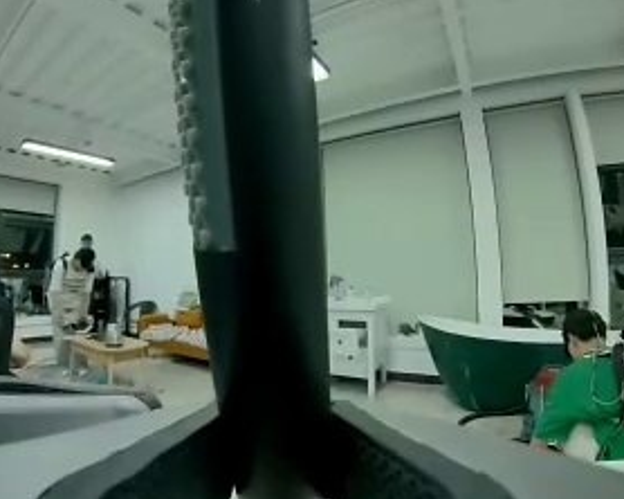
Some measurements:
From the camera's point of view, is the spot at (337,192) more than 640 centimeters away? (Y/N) N
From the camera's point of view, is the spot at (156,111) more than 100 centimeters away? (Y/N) Y
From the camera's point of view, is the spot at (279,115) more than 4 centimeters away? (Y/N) Y
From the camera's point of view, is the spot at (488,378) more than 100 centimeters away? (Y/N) Y
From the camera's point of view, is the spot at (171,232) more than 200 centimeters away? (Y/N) Y
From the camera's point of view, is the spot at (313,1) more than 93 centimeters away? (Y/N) Y
